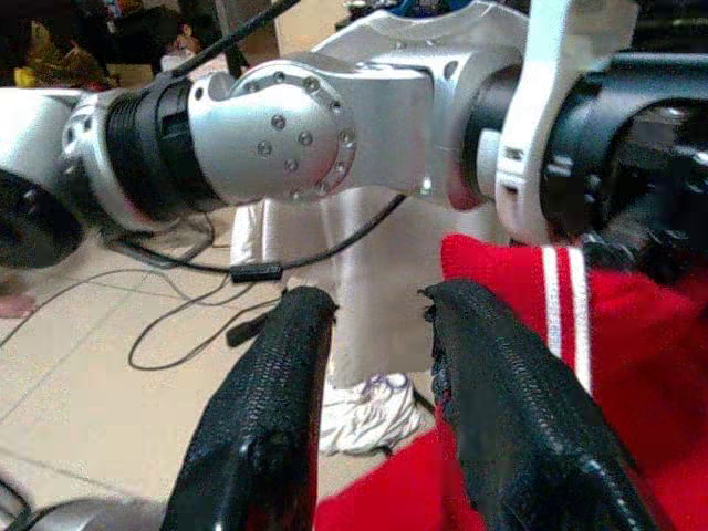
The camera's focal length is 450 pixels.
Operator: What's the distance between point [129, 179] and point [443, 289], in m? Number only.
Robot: 0.153
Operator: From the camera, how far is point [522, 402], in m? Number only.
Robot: 0.062
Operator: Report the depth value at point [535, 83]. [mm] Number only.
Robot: 130
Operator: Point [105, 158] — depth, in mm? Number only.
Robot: 181
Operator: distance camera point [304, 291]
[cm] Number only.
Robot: 9.6
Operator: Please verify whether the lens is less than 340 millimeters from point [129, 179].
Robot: yes
